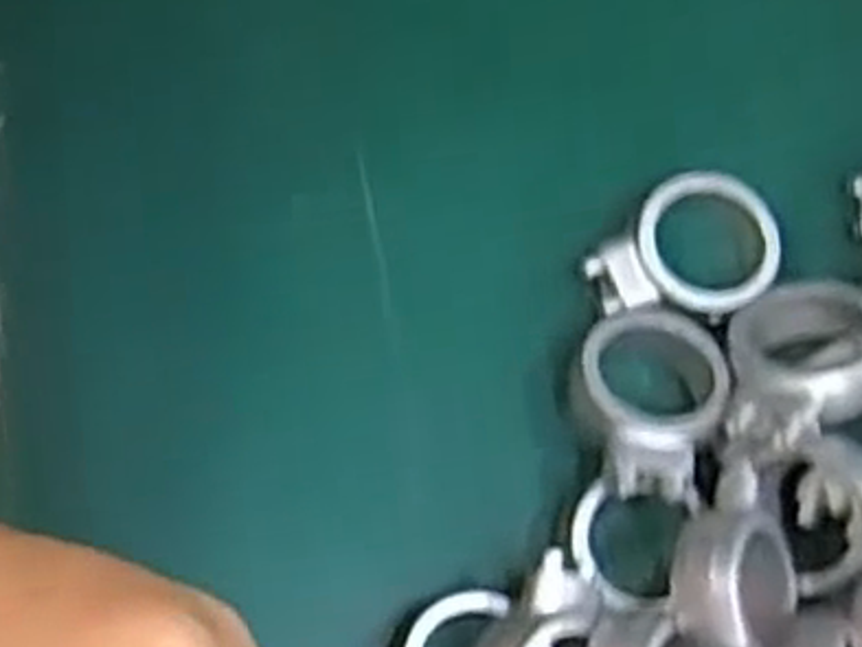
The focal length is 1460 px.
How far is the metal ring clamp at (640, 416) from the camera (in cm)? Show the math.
Edge pixels: (652, 305), (652, 498)
Real span ~ 3.3 cm
Span in pixels = 498 - 305 = 193 px
Depth = focal length * real span / span in pixels = 1460 * 3.3 / 193 = 25.0 cm
